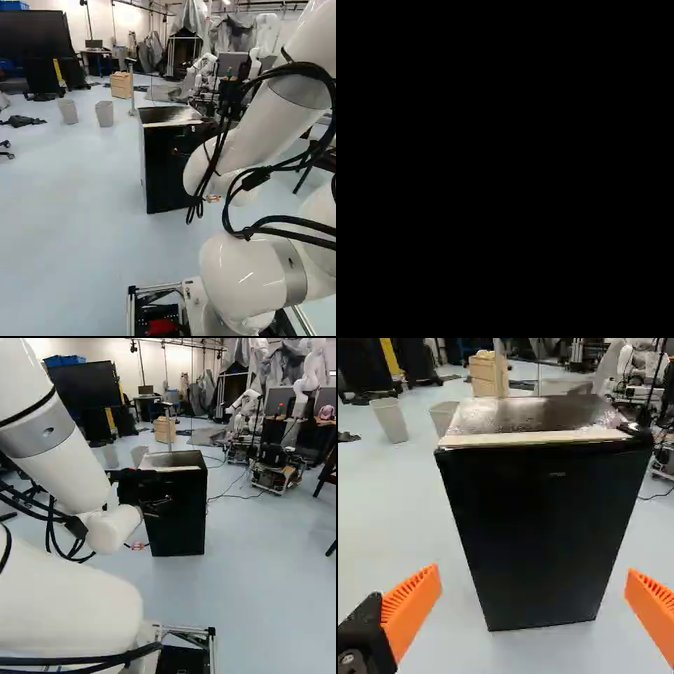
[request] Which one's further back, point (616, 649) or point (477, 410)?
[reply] point (616, 649)
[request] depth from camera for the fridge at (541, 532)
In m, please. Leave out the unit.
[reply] 0.63
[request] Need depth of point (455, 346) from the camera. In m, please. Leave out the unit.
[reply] 7.07
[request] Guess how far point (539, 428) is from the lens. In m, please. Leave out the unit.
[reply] 0.57
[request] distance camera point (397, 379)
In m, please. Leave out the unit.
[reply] 5.11
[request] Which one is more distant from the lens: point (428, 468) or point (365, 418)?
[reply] point (365, 418)
